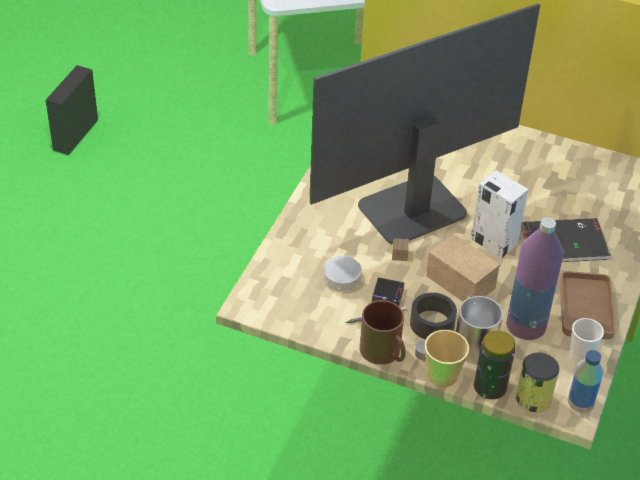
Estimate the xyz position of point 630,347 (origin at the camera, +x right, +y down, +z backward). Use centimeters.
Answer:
(87.1, 30.1, -366.9)

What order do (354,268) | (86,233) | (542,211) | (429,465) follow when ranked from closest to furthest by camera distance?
(354,268) → (542,211) → (429,465) → (86,233)

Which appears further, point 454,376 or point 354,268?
point 354,268

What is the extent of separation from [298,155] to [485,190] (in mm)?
1375

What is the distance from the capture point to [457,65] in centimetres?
283.4

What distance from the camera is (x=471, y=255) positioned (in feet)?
9.461

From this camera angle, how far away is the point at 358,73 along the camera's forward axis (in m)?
2.690

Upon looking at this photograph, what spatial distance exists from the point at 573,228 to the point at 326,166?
63.2 cm

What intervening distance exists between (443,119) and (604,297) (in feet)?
1.753

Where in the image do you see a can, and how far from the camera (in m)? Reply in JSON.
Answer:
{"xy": [537, 382], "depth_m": 2.610}

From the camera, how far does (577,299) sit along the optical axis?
290.4 cm

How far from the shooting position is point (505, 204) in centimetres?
288.3

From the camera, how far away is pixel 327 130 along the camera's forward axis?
2753 mm

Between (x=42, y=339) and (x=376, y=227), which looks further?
(x=42, y=339)

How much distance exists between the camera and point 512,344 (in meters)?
2.614

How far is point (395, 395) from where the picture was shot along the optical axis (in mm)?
3523

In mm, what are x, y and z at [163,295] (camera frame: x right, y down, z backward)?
(-449, 159, -3754)

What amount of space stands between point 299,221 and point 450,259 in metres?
0.391
